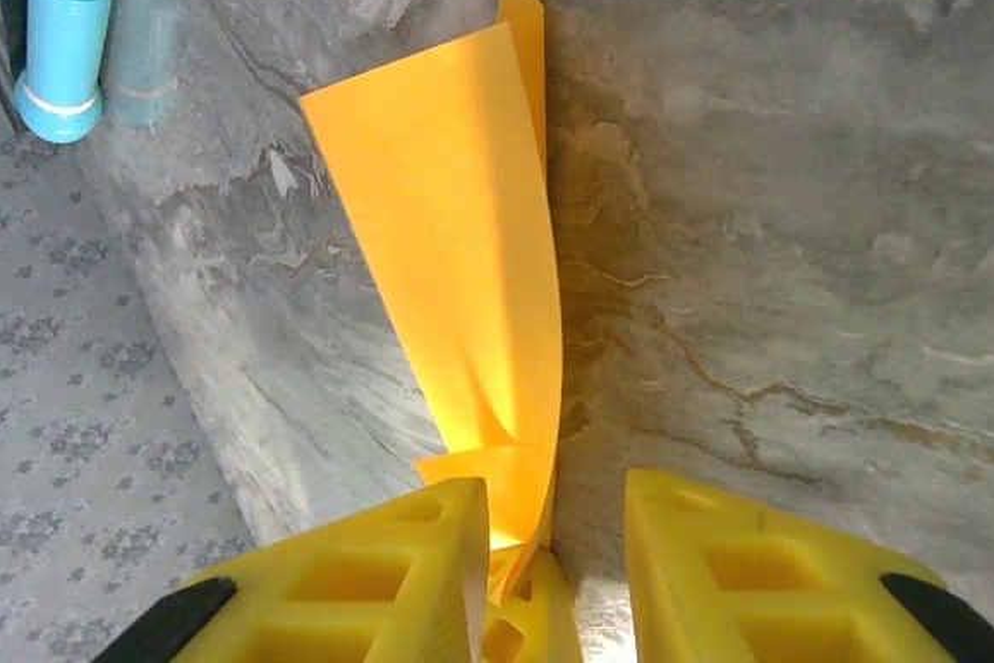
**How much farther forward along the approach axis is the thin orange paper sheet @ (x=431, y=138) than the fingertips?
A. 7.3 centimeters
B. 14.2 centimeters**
A

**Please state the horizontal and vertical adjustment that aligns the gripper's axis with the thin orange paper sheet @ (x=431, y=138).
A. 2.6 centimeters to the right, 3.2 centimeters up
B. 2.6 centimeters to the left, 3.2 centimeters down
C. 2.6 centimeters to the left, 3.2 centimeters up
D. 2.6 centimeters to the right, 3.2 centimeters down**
C

